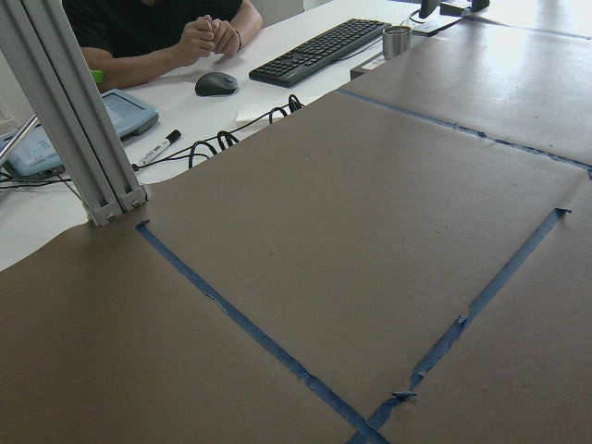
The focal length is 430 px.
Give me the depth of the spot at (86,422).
32.7 centimeters

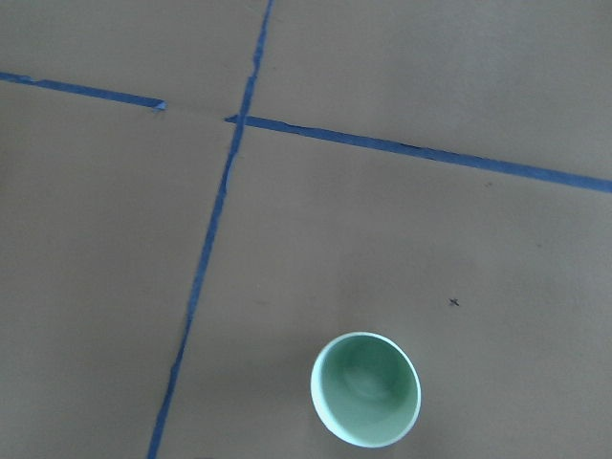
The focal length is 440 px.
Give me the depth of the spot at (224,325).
42.4 centimeters

